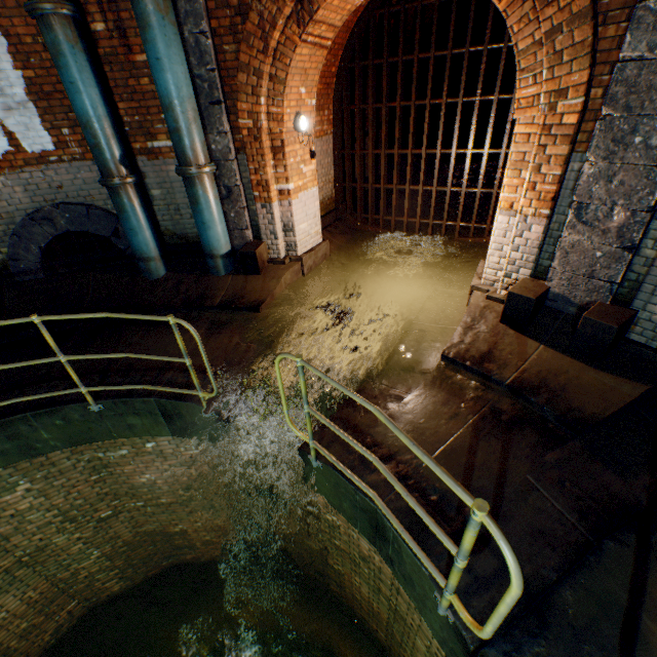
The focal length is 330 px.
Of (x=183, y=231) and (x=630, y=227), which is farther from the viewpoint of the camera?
(x=183, y=231)

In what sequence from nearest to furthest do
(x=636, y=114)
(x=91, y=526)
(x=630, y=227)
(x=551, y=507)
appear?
(x=551, y=507) → (x=636, y=114) → (x=630, y=227) → (x=91, y=526)

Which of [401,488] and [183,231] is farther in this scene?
[183,231]

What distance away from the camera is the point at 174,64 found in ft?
14.4

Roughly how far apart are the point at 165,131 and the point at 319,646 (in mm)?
13521

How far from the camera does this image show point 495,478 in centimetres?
282

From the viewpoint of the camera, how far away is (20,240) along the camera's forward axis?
5.63m

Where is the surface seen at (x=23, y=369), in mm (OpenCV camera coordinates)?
(-4227, 561, 4547)

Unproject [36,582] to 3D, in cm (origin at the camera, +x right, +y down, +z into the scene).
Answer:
(-484, 421, 545)

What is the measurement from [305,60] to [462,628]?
6.53 metres

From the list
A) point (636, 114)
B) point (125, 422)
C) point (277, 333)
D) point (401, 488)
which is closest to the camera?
point (401, 488)

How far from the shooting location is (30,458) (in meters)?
4.15

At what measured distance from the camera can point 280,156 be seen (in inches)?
211

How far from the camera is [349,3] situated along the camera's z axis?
4.41 metres

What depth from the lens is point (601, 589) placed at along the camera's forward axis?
2.37 meters

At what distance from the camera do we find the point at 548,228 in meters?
3.95

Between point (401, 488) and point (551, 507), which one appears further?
point (551, 507)

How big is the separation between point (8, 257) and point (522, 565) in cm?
825

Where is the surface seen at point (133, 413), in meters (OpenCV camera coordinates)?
(-2.40, 1.05, 4.06)

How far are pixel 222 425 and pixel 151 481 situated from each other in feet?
8.44

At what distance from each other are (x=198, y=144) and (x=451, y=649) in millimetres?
6367

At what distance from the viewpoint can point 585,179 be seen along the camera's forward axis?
335 cm

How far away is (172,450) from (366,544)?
3065 mm
